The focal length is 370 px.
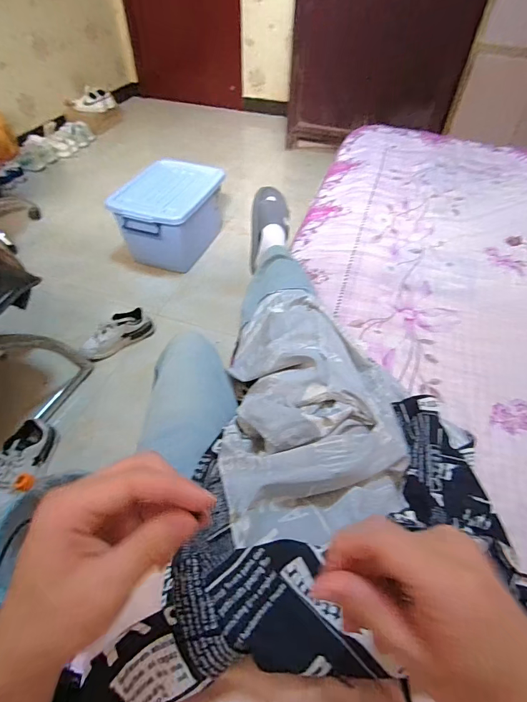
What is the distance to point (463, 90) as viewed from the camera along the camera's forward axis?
6.548 feet

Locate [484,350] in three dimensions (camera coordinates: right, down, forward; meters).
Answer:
(0.477, -0.002, 0.794)

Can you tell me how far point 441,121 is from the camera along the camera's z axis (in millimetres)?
2125

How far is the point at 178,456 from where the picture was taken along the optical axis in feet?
1.59

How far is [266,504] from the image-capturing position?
412 mm

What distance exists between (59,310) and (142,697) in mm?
1527

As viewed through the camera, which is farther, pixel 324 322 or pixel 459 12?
pixel 459 12

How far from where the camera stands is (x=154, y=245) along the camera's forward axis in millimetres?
1518

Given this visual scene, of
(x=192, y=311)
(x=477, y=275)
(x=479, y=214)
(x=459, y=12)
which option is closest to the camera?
(x=477, y=275)

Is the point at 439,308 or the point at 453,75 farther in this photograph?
the point at 453,75

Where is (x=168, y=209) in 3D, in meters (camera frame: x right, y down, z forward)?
(-0.377, -0.566, 1.470)

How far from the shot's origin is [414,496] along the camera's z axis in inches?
21.36

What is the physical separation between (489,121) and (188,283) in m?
1.93

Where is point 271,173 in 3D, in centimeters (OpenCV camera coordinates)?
(5.7, -119.7, 248.5)

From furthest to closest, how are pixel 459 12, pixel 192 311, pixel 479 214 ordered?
pixel 459 12 > pixel 192 311 > pixel 479 214

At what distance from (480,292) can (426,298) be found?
0.506 feet

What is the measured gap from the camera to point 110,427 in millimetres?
1197

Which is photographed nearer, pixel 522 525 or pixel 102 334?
pixel 522 525

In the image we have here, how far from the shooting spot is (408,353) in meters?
0.78

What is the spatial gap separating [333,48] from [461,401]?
2.24 m

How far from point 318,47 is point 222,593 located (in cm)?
262.4

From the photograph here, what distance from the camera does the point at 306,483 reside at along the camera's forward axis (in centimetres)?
41.6

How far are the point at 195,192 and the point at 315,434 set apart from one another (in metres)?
1.32
